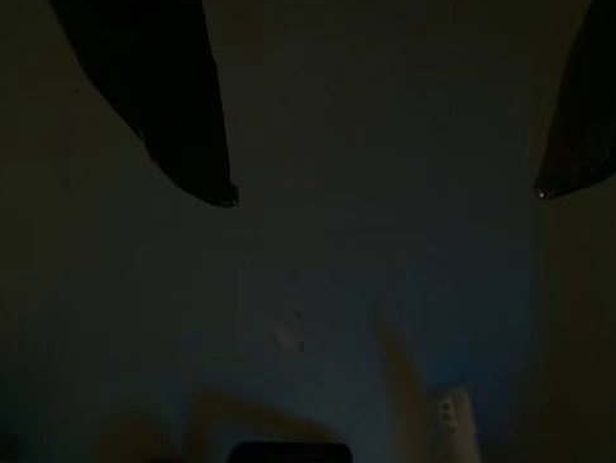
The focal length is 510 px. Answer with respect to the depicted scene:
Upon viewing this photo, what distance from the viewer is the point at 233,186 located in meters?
0.109

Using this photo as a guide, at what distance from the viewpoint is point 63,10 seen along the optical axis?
0.227 feet

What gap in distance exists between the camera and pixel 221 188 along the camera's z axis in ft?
0.343

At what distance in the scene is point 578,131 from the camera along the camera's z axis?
0.296 ft

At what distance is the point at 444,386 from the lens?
0.248 m

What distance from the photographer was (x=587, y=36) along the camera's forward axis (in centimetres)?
8.7

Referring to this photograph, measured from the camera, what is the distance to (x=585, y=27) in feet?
0.289

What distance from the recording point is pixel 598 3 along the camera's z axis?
0.273ft
